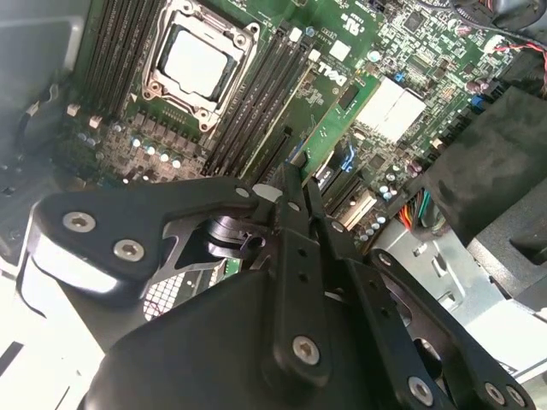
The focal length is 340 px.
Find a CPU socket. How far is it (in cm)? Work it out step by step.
Position in the image: (200, 59)
Edge pixels: (152, 50), (240, 81)
Span in pixels = sqrt((240 - 152)^2 + (81 - 50)^2) = 93 px
Physical span: about 7.5 cm
Distance = focal length * physical span / span in pixels = 340 * 7.5 / 93 = 27.4 cm
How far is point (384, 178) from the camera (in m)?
0.327
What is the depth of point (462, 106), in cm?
28.7
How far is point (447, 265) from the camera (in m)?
0.260
